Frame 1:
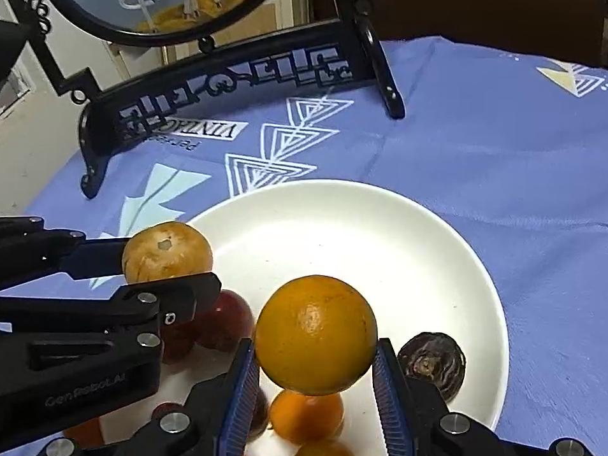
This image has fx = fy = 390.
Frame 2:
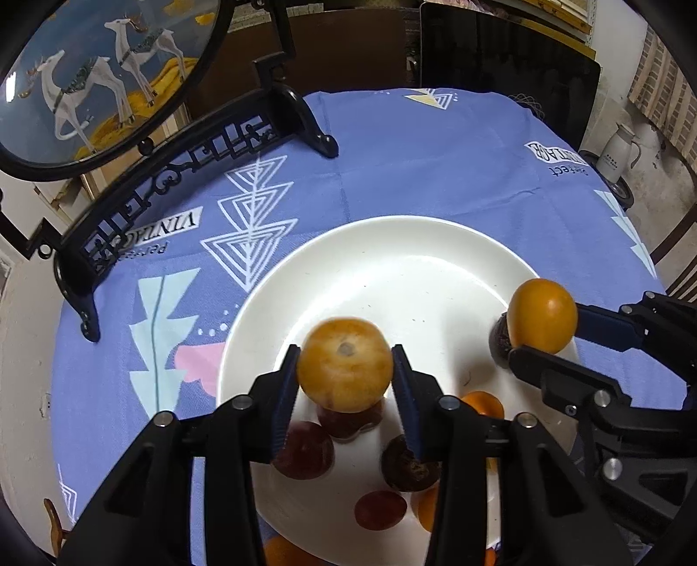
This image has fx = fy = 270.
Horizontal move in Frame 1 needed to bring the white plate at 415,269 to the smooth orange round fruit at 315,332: left.
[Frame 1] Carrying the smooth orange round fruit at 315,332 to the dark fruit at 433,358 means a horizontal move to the right in the frame.
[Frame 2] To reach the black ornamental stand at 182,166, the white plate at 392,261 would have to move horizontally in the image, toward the left.
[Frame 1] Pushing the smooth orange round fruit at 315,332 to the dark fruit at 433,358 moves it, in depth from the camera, farther
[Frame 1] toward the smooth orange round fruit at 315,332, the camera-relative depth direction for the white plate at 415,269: closer
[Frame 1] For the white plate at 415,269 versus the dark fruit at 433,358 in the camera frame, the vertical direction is up.
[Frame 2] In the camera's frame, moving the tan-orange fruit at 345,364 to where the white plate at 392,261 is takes 38 millimeters to the right, 48 millimeters up and 112 millimeters forward.
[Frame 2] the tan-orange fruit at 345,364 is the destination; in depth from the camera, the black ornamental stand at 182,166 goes closer
